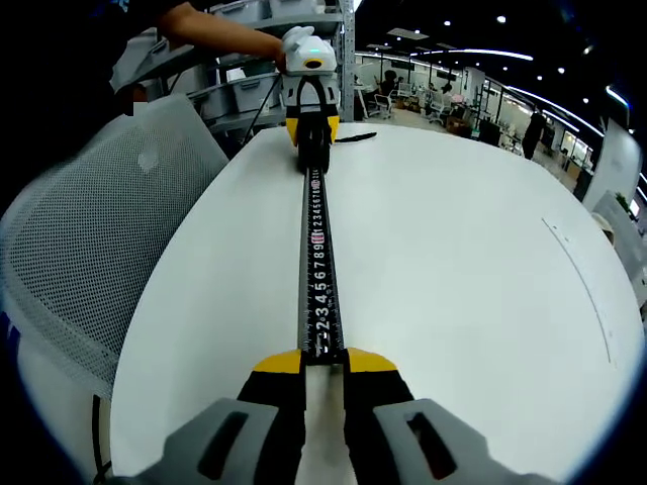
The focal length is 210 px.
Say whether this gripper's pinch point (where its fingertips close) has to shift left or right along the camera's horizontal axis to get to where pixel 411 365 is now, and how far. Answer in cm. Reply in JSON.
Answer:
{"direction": "right", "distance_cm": 5.1}

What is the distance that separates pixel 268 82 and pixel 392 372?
1.365 metres

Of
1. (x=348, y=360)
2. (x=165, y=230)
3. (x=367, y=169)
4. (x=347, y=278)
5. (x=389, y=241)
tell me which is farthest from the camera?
(x=367, y=169)

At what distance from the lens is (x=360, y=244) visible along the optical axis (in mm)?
196

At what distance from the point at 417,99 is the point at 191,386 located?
624.6 centimetres

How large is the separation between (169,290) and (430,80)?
650.4cm

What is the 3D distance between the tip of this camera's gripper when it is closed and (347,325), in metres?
0.020

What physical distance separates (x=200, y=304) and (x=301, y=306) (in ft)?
0.282

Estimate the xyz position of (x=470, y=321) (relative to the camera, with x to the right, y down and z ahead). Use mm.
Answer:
(113, 56, 135)

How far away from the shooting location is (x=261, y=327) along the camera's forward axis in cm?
13.9

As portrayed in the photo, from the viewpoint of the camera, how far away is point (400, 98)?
4354 millimetres

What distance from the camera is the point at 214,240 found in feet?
0.664

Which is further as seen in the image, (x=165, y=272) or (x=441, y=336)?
(x=165, y=272)

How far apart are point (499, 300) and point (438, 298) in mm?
69

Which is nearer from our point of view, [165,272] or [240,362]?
[240,362]

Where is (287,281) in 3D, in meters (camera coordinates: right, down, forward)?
(-0.032, 0.025, 0.167)

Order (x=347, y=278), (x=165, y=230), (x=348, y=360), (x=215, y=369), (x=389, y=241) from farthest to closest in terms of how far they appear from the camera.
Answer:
(x=165, y=230)
(x=389, y=241)
(x=347, y=278)
(x=215, y=369)
(x=348, y=360)

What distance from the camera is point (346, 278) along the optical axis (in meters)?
0.169

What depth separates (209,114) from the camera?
102.7 cm

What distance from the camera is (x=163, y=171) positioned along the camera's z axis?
0.235 meters

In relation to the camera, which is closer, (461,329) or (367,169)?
(461,329)

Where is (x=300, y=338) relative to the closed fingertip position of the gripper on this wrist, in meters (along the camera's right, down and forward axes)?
(-0.022, -0.003, 0.007)

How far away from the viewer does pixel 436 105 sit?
3.578 m

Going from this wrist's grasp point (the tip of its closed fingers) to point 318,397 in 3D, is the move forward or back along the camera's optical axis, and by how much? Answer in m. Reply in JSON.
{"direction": "back", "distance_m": 0.020}

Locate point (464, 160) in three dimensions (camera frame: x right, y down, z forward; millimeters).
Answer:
(309, -203, 378)

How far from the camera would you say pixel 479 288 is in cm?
15.5

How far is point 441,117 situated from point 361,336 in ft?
17.186
